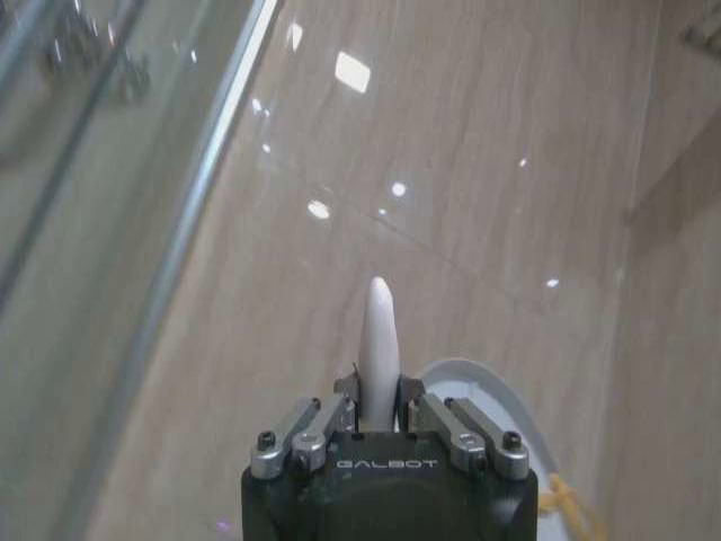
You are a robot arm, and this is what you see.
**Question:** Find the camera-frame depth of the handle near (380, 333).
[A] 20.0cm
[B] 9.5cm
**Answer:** A

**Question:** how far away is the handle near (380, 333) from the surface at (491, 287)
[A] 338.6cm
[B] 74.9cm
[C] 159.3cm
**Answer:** B

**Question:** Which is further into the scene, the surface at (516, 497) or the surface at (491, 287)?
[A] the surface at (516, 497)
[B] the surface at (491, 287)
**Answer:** B

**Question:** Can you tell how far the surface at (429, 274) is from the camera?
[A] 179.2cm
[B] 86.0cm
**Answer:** B

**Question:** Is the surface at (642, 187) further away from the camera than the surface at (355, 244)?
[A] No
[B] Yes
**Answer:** B

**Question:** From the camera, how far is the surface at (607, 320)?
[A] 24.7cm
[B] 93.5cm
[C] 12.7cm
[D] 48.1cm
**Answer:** B

